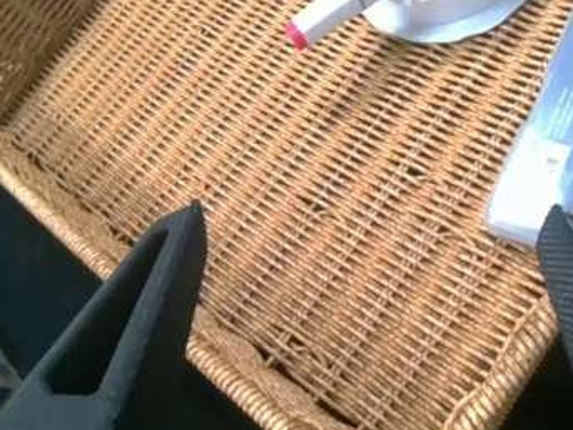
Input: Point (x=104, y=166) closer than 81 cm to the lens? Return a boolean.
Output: True
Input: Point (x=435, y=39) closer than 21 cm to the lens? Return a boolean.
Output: False
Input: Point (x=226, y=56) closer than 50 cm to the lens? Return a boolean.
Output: True
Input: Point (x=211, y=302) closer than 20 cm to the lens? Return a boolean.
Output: False
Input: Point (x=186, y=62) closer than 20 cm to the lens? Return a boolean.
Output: False
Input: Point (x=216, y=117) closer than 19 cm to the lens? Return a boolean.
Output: False
